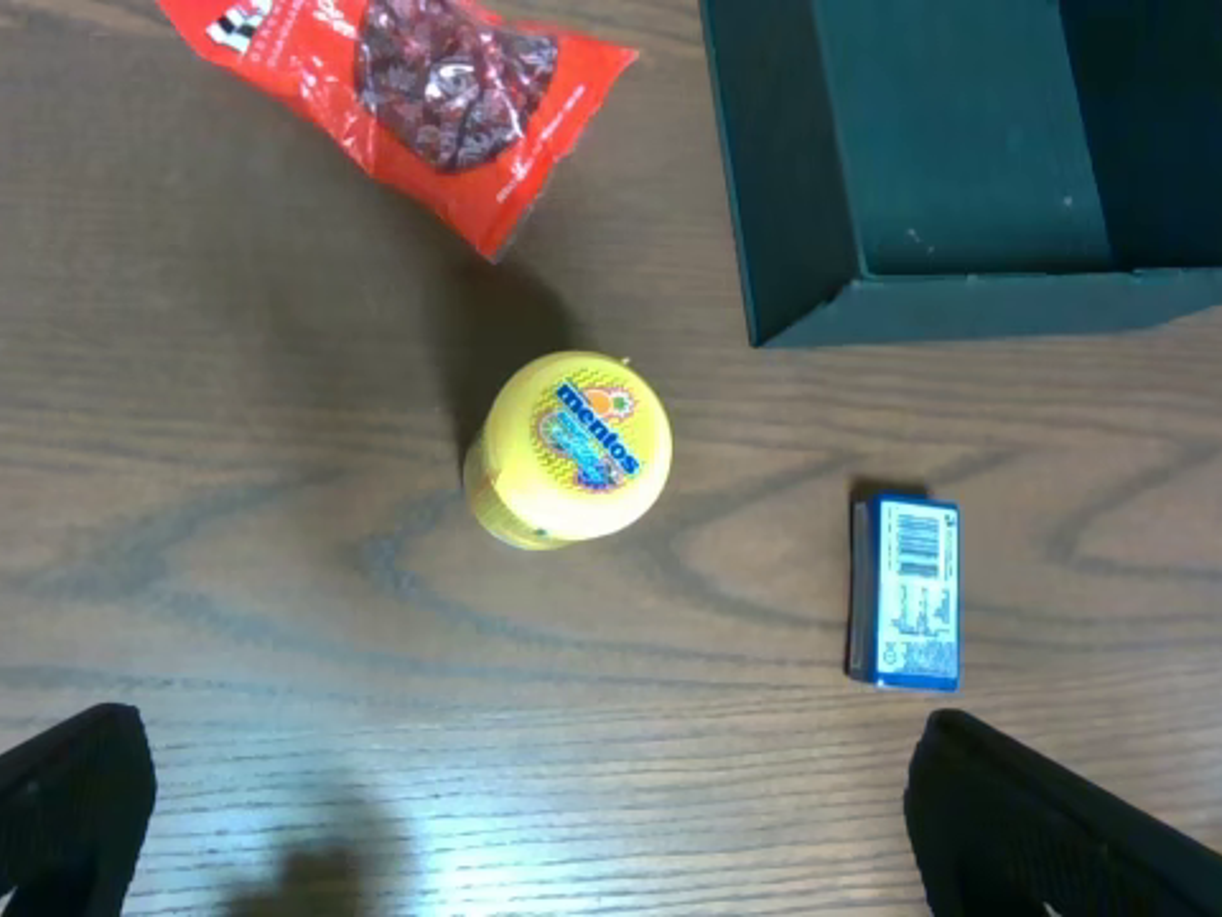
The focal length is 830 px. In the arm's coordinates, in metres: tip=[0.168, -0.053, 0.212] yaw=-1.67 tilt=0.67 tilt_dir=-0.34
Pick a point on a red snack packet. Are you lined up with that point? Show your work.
Red snack packet: pixel (456, 98)
Where the gripper would land, going straight down: (407, 656)
Gap right in the picture ≈ 0.009 m
Gap up in the picture ≈ 0.213 m
Picture right, in the arm's axes = (cos(yaw), sin(yaw)) = (cos(-1.67), sin(-1.67)) = (-0.099, -0.995)
Picture up, in the arm's axes = (-sin(yaw), cos(yaw)) = (0.995, -0.099)
Move = gap right × picture right + gap up × picture up = 0.009 × (-0.099, -0.995) + 0.213 × (0.995, -0.099) = (0.211, -0.030) m
Target = tip + move = (0.168, -0.053) + (0.211, -0.030) = (0.379, -0.083) m
Length of the move = √(0.211² + (-0.030)²) = 0.213 m
Lined up (within 0.02 m)? 0.213 ≥ 0.02, so no
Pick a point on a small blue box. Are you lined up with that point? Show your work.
Small blue box: pixel (905, 526)
Where the gripper would land, going straight down: (407, 656)
Gap right in the picture ≈ 0.196 m
Gap up in the picture ≈ 0.054 m
Picture right, in the arm's axes = (cos(yaw), sin(yaw)) = (cos(-1.67), sin(-1.67)) = (-0.099, -0.995)
Picture up, in the arm's axes = (-sin(yaw), cos(yaw)) = (0.995, -0.099)
Move = gap right × picture right + gap up × picture up = 0.196 × (-0.099, -0.995) + 0.054 × (0.995, -0.099) = (0.034, -0.200) m
Target = tip + move = (0.168, -0.053) + (0.034, -0.200) = (0.202, -0.253) m
Length of the move = √(0.034² + (-0.200)²) = 0.203 m
Lined up (within 0.02 m)? 0.203 ≥ 0.02, so no
